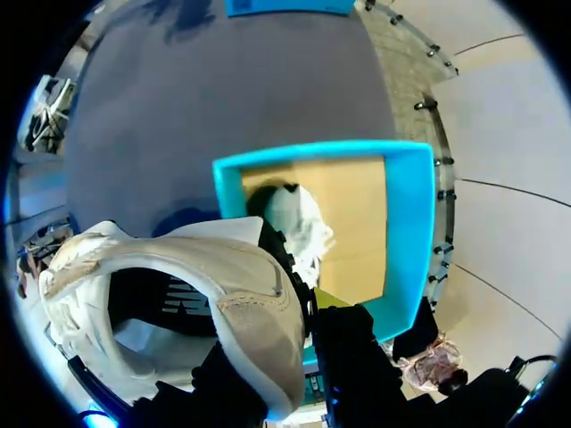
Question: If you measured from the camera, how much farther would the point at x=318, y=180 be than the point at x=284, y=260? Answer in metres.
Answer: 0.217 m

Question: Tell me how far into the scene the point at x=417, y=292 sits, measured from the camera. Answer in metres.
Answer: 0.289 m

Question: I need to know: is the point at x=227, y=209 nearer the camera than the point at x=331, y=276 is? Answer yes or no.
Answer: yes

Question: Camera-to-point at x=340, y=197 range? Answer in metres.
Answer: 0.354 m

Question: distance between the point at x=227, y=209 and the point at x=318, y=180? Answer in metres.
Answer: 0.192 m

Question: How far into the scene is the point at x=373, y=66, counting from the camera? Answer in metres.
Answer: 0.300 m

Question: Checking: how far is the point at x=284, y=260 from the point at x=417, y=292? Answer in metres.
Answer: 0.312 m

